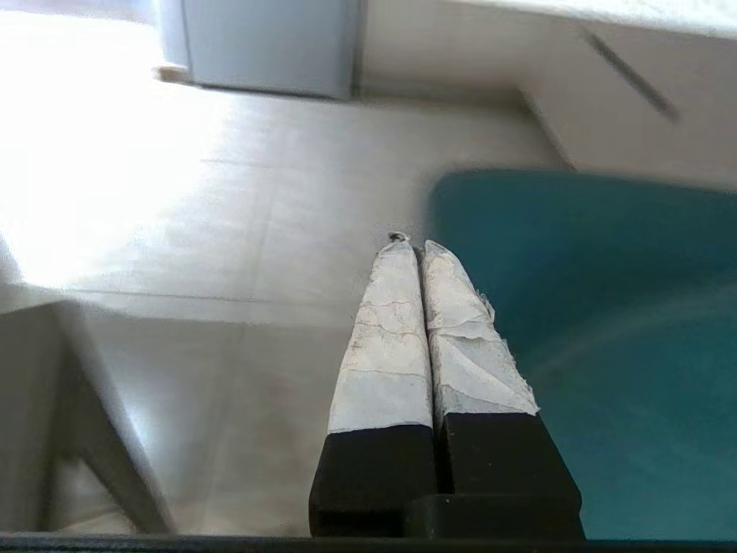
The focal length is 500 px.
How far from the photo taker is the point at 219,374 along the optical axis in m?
1.002

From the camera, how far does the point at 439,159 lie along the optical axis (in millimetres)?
1741

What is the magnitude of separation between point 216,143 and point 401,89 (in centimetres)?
84.0

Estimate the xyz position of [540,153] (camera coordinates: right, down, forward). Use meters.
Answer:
(0.623, -0.446, 1.806)

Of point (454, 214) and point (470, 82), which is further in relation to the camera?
point (470, 82)

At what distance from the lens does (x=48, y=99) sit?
176.0 centimetres

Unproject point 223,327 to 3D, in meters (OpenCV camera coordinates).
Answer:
(-0.317, 0.112, 1.093)

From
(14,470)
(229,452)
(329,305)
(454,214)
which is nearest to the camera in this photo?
(14,470)

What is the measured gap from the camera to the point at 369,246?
1.337m

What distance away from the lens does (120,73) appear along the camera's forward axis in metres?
1.984

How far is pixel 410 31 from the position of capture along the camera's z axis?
1943 mm

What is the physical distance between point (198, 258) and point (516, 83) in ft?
4.970

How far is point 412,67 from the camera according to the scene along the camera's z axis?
2.037 metres

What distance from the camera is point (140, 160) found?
1.537m

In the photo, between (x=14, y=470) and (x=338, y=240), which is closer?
(x=14, y=470)

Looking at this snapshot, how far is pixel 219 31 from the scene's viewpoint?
1.821 metres

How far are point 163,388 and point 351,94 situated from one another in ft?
4.955

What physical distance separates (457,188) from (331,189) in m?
1.090

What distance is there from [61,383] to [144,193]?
1.207 meters

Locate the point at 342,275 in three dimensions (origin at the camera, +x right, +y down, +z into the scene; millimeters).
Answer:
(-66, -3, 1258)

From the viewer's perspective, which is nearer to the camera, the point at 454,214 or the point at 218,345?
the point at 454,214

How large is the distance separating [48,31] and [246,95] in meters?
1.048

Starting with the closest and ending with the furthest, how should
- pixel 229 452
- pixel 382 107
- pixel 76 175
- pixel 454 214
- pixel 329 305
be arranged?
pixel 454 214, pixel 229 452, pixel 329 305, pixel 76 175, pixel 382 107
